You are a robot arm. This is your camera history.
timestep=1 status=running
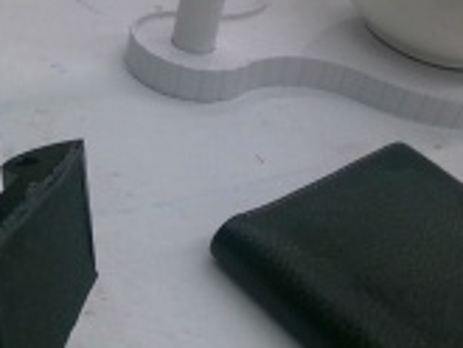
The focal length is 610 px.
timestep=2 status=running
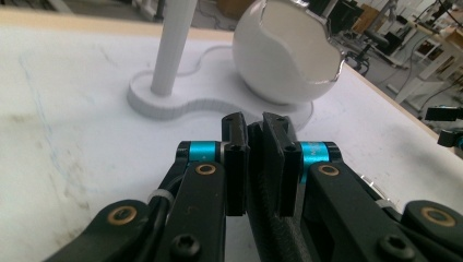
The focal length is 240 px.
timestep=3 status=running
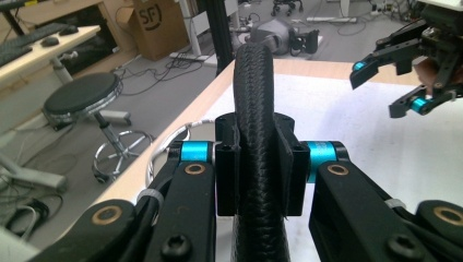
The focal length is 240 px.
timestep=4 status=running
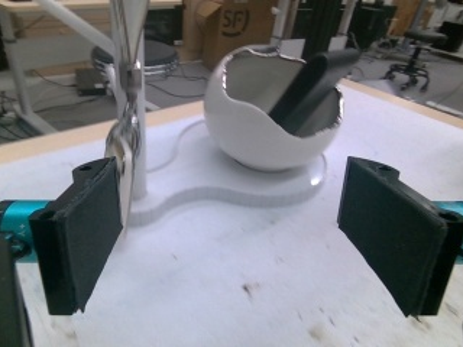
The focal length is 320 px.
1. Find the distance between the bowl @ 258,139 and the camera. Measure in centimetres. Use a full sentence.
The distance from the camera to the bowl @ 258,139 is 27.6 cm.
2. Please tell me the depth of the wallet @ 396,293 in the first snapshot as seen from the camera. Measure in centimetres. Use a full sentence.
The camera is separated from the wallet @ 396,293 in the first snapshot by 18.4 cm.
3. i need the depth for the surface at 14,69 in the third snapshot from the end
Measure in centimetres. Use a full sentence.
The camera is separated from the surface at 14,69 in the third snapshot from the end by 19.6 cm.
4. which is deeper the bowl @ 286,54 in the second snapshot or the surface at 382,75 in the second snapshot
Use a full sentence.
Comparing how far the bowl @ 286,54 in the second snapshot and the surface at 382,75 in the second snapshot are from the camera, the farther is the surface at 382,75 in the second snapshot.
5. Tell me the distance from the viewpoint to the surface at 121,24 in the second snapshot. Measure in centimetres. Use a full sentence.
Measured from the camera, the surface at 121,24 in the second snapshot is 33.3 cm away.
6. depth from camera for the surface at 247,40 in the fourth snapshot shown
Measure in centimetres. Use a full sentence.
The surface at 247,40 in the fourth snapshot shown appears at a camera distance of 260.8 cm.
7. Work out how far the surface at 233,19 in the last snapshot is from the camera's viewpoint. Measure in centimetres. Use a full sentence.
The surface at 233,19 in the last snapshot sits 246.9 cm from the camera.
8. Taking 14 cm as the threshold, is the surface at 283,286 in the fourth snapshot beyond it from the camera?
yes
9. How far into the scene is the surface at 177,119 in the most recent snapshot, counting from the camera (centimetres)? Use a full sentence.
The camera is separated from the surface at 177,119 in the most recent snapshot by 45.5 cm.
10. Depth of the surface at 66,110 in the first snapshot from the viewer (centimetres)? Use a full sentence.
The depth of the surface at 66,110 in the first snapshot is 24.2 cm.
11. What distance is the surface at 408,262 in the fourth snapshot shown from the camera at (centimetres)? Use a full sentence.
From the look of it, the surface at 408,262 in the fourth snapshot shown is 7.9 cm from the camera.
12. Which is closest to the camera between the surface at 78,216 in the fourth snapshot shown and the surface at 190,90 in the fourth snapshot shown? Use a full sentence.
Checking the surface at 78,216 in the fourth snapshot shown against the surface at 190,90 in the fourth snapshot shown, the one with less depth is the surface at 78,216 in the fourth snapshot shown.
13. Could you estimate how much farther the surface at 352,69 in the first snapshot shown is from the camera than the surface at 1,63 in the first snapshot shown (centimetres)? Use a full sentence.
The distance from the camera to the surface at 352,69 in the first snapshot shown exceeds that to the surface at 1,63 in the first snapshot shown by 3.9 cm.
